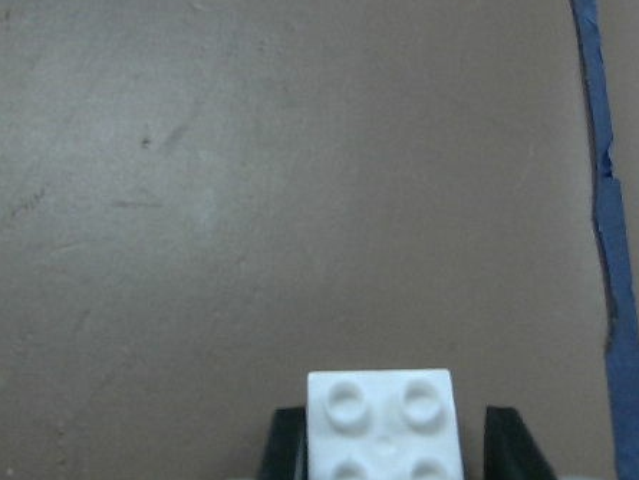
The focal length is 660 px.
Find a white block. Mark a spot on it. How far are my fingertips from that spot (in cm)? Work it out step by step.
Where the fingertips would meet: at (396, 452), depth: about 16.0 cm
White block: at (386, 476), depth: about 13.6 cm
Ahead = object depth - fingertip depth = 13.6 - 16.0 = -2.4 cm
Right of the fingertips: about -0.4 cm
Down from the fingertips: about -0.4 cm
Total distance = sqrt(ahead^2 + right^2 + down^2) = sqrt((-2.4)^2 + (-0.4)^2 + (-0.4)^2) = 2.5 cm
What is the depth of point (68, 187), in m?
0.184
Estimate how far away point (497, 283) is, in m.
0.178
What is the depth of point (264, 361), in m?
0.166
